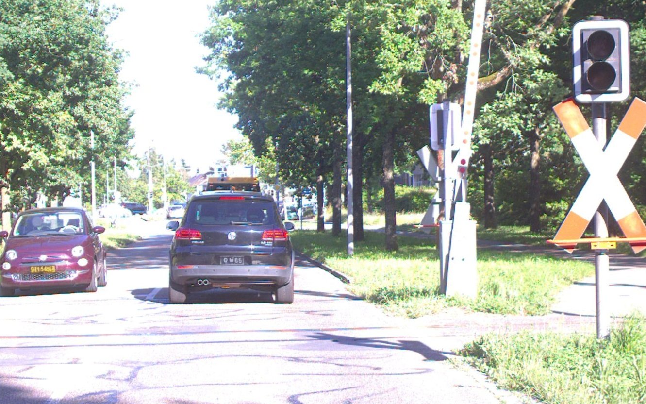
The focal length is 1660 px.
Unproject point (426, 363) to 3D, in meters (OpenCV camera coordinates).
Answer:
(0.95, 1.47, 15.25)

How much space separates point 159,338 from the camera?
18.3m

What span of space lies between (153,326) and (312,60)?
26.2m

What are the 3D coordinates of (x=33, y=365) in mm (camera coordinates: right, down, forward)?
(-2706, 1520, 15521)

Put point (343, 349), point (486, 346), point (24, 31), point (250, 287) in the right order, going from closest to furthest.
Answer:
point (486, 346)
point (343, 349)
point (250, 287)
point (24, 31)

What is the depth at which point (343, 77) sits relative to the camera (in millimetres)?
47256

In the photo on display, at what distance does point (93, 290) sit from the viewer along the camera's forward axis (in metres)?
28.4

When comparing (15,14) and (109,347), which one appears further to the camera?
(15,14)

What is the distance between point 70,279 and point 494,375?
1541 centimetres

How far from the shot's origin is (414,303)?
2281 centimetres

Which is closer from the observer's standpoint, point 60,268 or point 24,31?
point 60,268

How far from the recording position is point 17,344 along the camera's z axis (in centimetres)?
1785

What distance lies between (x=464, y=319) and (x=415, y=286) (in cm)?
593

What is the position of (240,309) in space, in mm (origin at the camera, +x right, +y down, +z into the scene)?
(-1125, 1450, 22584)

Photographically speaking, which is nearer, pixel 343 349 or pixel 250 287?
pixel 343 349

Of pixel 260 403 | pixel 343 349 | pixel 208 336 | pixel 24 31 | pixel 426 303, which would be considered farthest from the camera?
pixel 24 31

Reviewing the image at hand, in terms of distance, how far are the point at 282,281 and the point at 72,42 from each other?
13503 mm

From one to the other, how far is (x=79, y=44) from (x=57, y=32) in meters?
1.66

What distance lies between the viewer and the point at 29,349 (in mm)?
17177

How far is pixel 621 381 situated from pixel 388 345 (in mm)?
5405

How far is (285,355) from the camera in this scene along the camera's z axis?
15919 millimetres

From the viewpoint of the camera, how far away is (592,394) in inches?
459

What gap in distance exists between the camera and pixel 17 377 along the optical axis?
1443 centimetres
